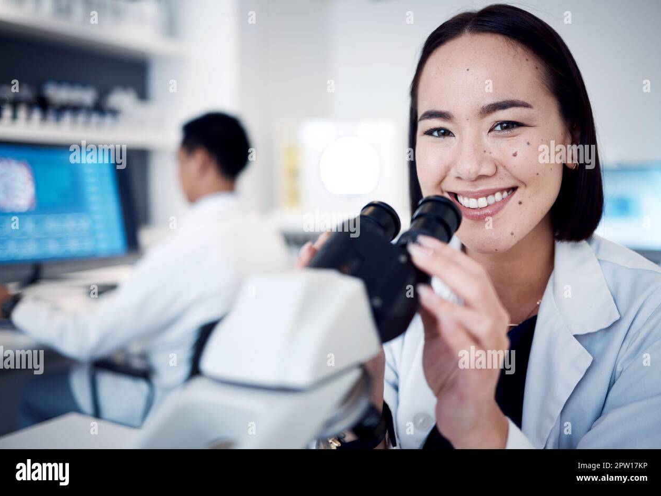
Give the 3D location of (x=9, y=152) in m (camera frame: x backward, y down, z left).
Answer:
(-1.23, -0.22, 0.74)

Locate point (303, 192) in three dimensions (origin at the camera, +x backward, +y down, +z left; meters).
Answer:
(-2.30, -0.24, 0.12)

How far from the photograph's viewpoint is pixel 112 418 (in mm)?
1166

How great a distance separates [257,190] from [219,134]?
1073 mm

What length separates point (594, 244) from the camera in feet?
2.14

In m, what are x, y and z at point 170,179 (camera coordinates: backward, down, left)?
(-2.10, -0.27, 0.63)

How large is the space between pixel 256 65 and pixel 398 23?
165 cm

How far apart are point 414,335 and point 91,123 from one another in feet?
4.66

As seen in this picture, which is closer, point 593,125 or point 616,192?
point 593,125

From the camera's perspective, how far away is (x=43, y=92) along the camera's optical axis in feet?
5.37

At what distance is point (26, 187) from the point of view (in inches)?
49.0

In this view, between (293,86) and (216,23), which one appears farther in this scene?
(293,86)

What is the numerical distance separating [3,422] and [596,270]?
1.50 meters

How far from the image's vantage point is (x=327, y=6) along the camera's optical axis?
2.14m

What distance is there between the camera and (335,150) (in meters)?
1.09

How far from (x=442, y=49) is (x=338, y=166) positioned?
560 mm

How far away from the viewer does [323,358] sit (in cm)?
27

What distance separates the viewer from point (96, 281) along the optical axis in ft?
4.72

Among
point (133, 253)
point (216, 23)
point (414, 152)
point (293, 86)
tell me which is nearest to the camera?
point (414, 152)

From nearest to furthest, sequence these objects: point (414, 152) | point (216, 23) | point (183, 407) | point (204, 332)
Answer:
point (183, 407)
point (204, 332)
point (414, 152)
point (216, 23)

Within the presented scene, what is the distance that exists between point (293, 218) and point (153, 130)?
66 cm

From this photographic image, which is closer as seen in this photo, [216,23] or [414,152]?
[414,152]

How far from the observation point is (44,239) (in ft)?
4.20
